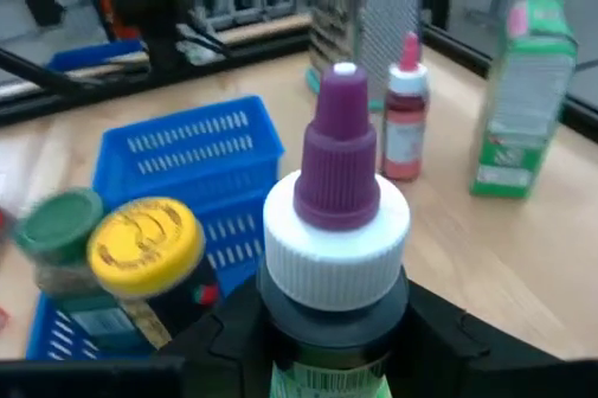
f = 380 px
1. Which side of the bottle at (406,101) is the inner side, facing the yellow-lidded jar at (146,248), in the image, right or left? Answer in JSON.
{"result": "left"}
2. If the bottle at (406,101) were moved to the other side of the green-lidded jar at (53,230), which way would it travel in the picture, right or left? Answer in JSON.
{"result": "left"}
3. If the frame were rotated by one half-turn, where would the yellow-lidded jar at (146,248) sit relative to the green-lidded jar at (53,230), right or left? Answer in JSON.
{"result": "left"}
4. Reading the picture as a north-up map, is the bottle at (406,101) further south than the green-lidded jar at (53,230)? Answer in JSON.
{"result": "no"}
